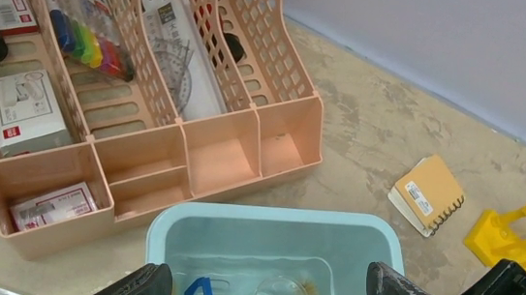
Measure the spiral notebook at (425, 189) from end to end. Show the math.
Actual span ≈ 8.3 cm
Edges: (409, 172), (449, 215)
Span in pixels = √((449 - 409)² + (215 - 172)²) = 59 px
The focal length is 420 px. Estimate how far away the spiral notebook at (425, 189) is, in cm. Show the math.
Distance = focal length · actual span / span in pixels = 420 · 8.3 / 59 = 59.1 cm
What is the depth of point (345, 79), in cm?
61.4
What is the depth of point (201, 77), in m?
0.468
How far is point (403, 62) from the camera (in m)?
0.657
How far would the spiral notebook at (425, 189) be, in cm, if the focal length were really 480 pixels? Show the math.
Distance = focal length · actual span / span in pixels = 480 · 8.3 / 59 = 67.5 cm
